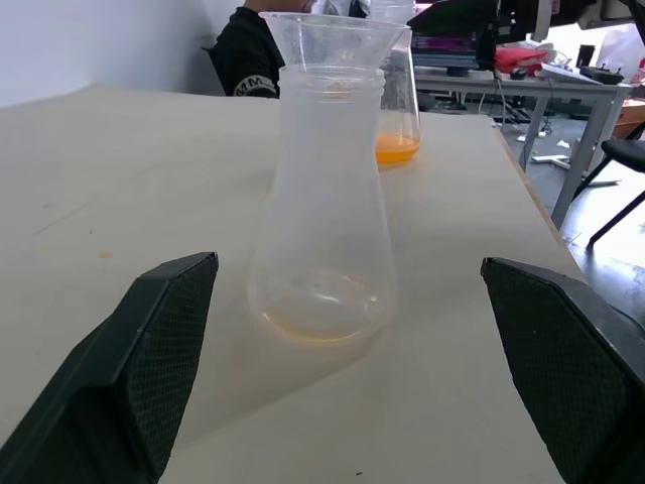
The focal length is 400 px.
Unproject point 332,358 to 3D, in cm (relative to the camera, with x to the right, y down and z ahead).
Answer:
(0.6, 5.7, 19.7)

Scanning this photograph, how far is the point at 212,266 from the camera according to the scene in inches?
3.94

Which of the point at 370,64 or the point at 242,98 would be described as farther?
the point at 242,98

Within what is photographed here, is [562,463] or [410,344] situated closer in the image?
[562,463]

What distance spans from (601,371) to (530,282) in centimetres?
2.3

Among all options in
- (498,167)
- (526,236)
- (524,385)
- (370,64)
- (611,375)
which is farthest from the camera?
(498,167)

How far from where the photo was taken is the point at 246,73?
91.4cm

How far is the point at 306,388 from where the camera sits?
0.596 ft

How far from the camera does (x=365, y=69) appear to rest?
152 millimetres

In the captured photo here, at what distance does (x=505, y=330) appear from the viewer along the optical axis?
0.092 meters

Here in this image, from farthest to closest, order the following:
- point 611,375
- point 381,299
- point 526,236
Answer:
point 526,236 → point 381,299 → point 611,375

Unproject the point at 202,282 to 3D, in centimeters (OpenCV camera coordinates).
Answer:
(-2.7, 0.9, 9.1)

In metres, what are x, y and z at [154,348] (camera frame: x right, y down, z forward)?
(-0.027, 0.017, 0.065)

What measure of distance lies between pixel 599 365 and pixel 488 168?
0.417 metres

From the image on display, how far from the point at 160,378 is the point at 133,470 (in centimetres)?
1.5

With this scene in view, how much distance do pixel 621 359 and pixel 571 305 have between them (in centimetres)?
1.3

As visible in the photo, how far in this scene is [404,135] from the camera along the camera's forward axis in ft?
1.444

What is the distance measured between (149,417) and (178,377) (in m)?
0.011

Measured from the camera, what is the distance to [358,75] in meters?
0.152

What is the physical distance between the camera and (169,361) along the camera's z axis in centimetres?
7.1

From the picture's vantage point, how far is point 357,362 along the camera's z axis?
0.639 feet

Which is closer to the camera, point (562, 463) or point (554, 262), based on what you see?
point (562, 463)

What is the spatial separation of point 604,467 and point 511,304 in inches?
1.36
